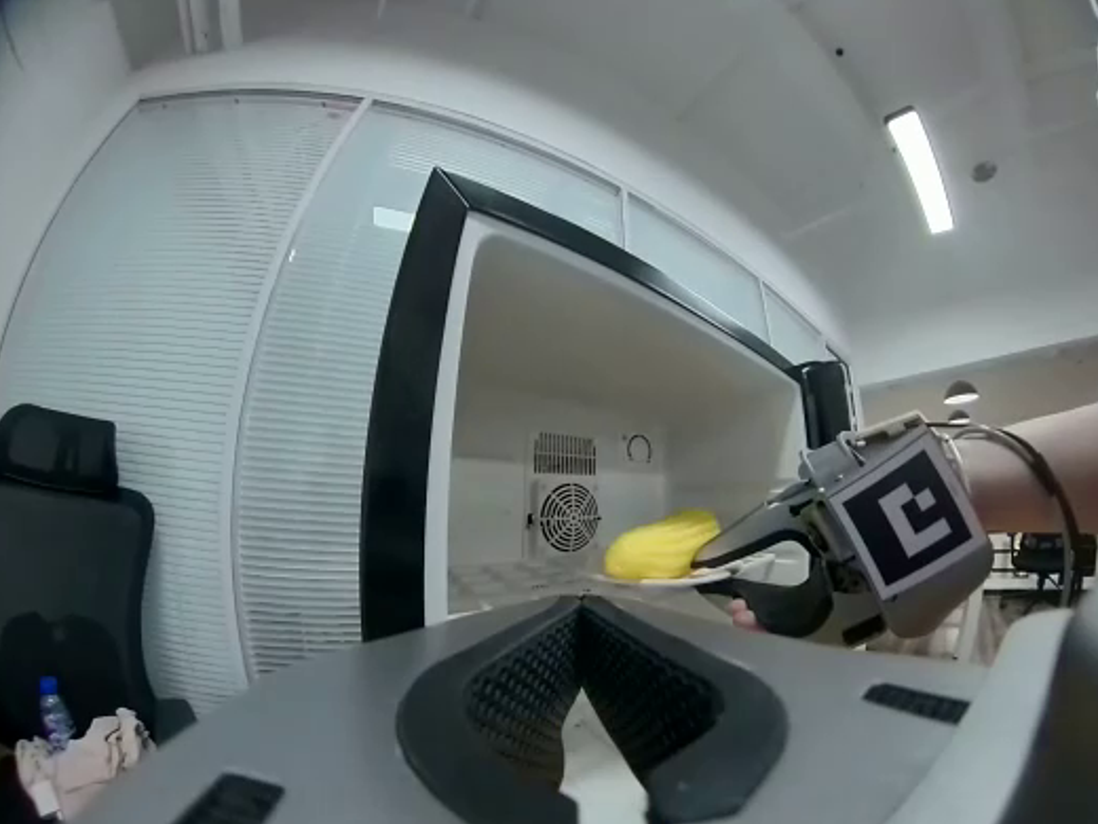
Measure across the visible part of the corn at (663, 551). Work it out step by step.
Physical size ≈ 4.0 cm
Edges: (653, 523), (672, 577)
Apparent size = √((672 − 653)² + (577 − 523)²) = 57 px
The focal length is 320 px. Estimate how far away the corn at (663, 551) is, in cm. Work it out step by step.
Distance from the camera = focal length × physical size ÷ apparent size = 320 × 4.0 ÷ 57 = 22.5 cm
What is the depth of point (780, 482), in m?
0.325
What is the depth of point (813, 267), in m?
2.374
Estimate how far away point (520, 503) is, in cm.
33.2
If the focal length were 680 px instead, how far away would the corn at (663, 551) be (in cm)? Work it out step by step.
Distance from the camera = focal length × physical size ÷ apparent size = 680 × 4.0 ÷ 57 = 47.7 cm
